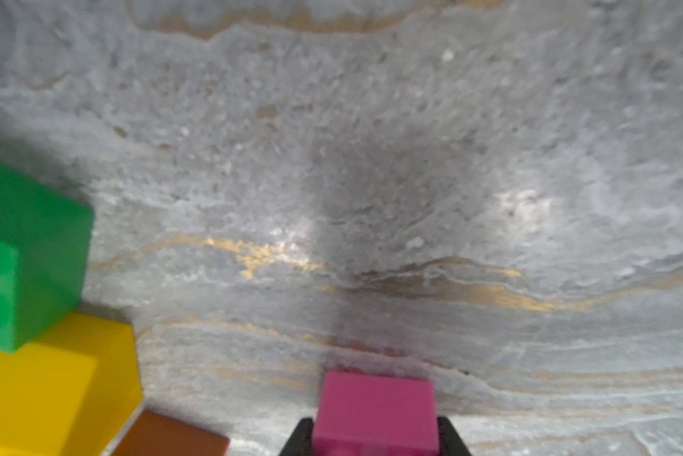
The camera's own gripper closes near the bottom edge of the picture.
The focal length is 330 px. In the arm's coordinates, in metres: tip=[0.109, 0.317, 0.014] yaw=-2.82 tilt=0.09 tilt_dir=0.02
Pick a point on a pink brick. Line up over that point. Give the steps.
Pink brick: at (377, 445)
Where the gripper would land: (379, 438)
Offset right in the image ≈ 0.001 m
Offset up in the image ≈ 0.011 m, after correcting for the viewing angle (in raw pixels, the point is below the landing spot)
Image right, in the arm's axes = (cos(yaw), sin(yaw)) = (cos(-2.82), sin(-2.82)) = (-0.949, -0.316)
Image up, in the arm's axes = (-sin(yaw), cos(yaw)) = (0.316, -0.949)
Move = offset right × image right + offset up × image up = 0.001 × (-0.949, -0.316) + 0.011 × (0.316, -0.949) = (0.003, -0.011) m
New position = tip + move = (0.109, 0.317) + (0.003, -0.011) = (0.112, 0.306) m
Length of the move = √(0.003² + (-0.011)²) = 0.011 m
Lined up before the move (within 0.02 m)? 0.011 < 0.02, so yes
